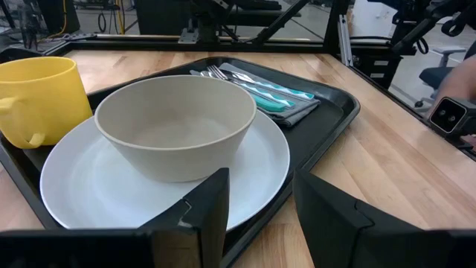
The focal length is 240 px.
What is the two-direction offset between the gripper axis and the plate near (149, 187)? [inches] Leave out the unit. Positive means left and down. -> +4.1, +3.1
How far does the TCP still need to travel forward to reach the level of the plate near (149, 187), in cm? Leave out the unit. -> 11.9
